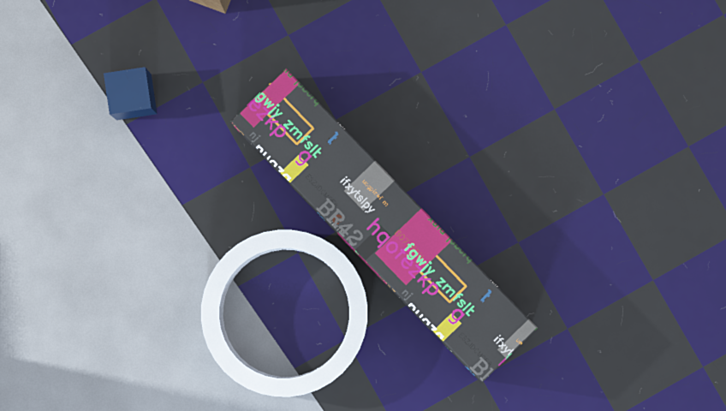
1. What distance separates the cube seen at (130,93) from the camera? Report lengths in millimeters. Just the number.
828
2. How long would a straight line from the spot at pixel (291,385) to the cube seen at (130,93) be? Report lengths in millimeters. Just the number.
195
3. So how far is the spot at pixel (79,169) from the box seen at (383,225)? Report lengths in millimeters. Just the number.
191
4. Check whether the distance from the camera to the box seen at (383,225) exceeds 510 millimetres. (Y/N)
Y
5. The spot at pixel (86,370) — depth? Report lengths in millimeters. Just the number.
840
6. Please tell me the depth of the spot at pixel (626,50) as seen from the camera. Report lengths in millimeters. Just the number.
856
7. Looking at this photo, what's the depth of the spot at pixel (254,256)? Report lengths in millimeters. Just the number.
830
